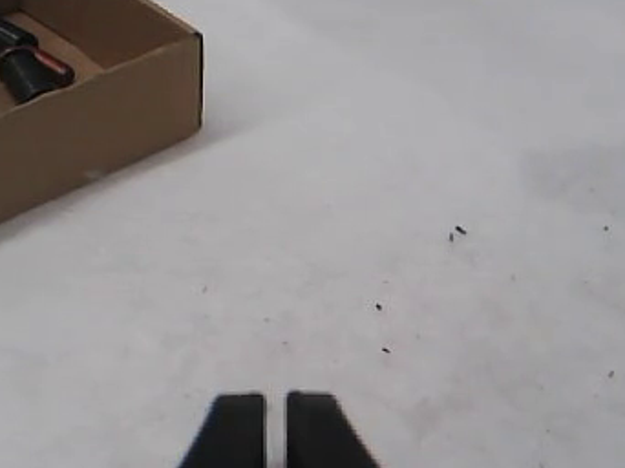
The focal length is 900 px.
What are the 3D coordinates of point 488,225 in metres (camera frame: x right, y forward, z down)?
(0.073, 0.379, -0.004)

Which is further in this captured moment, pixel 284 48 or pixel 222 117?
pixel 284 48

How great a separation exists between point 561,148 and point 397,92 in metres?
0.083

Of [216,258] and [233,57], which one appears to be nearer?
[216,258]

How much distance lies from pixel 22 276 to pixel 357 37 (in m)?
0.242

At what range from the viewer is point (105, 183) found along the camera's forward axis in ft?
1.229

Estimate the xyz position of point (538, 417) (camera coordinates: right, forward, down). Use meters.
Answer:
(0.074, 0.304, 0.060)

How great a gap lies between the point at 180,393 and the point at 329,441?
0.203 m

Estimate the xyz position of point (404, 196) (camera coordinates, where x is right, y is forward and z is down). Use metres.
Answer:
(0.039, 0.388, -0.016)

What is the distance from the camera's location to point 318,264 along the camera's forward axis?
1.149 feet

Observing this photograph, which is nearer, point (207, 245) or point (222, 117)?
point (207, 245)

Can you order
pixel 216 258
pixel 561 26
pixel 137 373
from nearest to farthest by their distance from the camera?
pixel 137 373 → pixel 216 258 → pixel 561 26

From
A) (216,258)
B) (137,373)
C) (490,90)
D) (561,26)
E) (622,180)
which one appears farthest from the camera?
(561,26)

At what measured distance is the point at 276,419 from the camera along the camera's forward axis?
0.293 metres

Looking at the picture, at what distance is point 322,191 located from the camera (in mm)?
385

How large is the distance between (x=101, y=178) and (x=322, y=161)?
0.320ft

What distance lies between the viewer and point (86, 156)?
0.363 meters

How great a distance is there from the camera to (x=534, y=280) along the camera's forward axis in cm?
35.5

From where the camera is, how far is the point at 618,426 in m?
0.305

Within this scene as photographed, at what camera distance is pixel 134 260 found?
0.342 meters

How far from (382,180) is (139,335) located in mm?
136

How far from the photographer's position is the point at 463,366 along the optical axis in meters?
0.318

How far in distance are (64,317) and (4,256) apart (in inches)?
1.62
